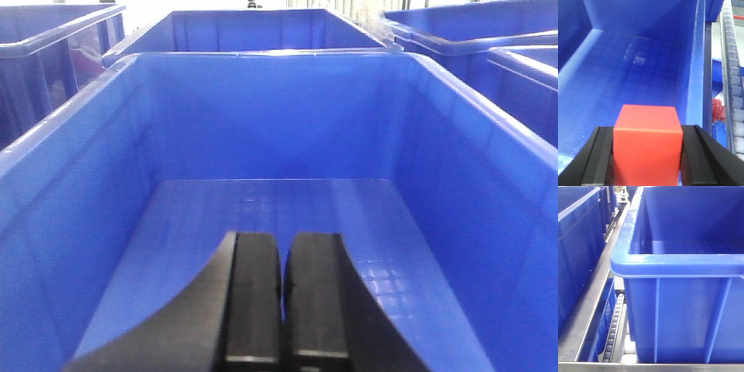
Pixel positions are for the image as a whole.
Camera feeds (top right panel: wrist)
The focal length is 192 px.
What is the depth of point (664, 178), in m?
0.10
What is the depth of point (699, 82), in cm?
24.3
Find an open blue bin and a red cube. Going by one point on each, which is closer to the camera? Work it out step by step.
Open blue bin: pixel (692, 58), depth: about 27.3 cm
Red cube: pixel (648, 145), depth: about 9.1 cm
Depths: 9.1 < 27.3
Closer to the camera: red cube
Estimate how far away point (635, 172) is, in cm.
9.7
